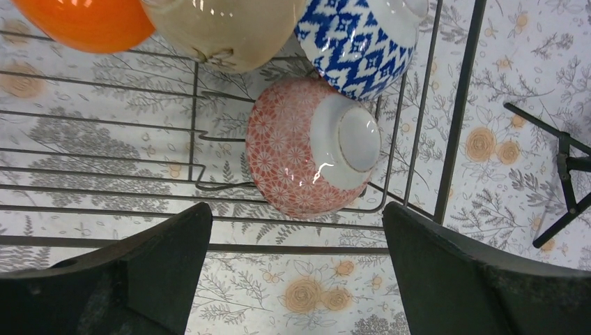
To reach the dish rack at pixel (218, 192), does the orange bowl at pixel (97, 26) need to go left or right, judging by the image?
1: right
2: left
1: right
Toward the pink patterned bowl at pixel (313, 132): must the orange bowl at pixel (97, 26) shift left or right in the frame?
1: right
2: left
1: right
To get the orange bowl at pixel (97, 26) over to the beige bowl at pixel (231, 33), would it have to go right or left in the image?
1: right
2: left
1: right
